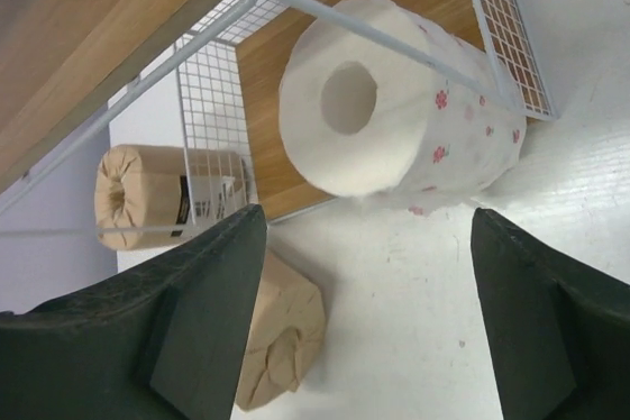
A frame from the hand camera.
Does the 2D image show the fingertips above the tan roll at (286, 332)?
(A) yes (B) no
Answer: A
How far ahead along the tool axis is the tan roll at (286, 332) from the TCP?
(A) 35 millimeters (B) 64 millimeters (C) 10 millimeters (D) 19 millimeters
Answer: B
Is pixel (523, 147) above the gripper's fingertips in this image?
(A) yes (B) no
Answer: A
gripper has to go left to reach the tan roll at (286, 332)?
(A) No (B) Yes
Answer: B
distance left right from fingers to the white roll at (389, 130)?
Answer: right: 9 millimeters
